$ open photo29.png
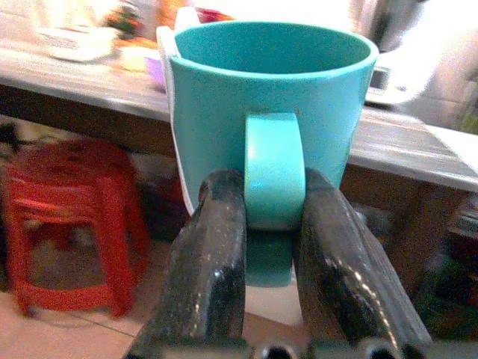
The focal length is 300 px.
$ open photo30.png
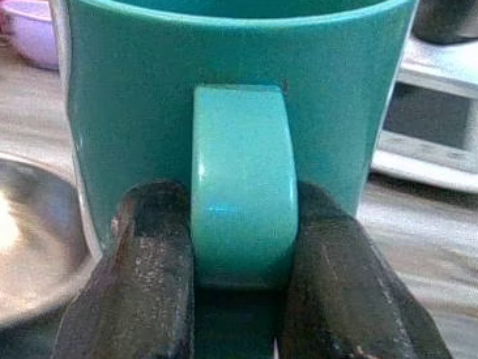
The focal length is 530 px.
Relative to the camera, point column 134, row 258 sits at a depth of 6.5 cm.
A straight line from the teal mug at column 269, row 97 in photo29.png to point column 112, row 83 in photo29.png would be 62.1 cm long.
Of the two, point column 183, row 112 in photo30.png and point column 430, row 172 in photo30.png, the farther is point column 430, row 172 in photo30.png.
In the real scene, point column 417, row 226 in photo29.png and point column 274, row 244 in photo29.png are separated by 51.5 cm, point to point.
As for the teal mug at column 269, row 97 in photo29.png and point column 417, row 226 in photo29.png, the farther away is point column 417, row 226 in photo29.png.
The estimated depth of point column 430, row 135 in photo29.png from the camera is 64.1 cm.
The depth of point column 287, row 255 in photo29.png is 8.4 cm.
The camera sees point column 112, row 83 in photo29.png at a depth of 61.8 cm.
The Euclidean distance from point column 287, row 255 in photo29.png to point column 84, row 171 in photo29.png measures 86.9 cm.
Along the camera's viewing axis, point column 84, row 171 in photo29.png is 83.3 cm out.
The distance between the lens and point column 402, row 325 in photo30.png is 6.4 cm.
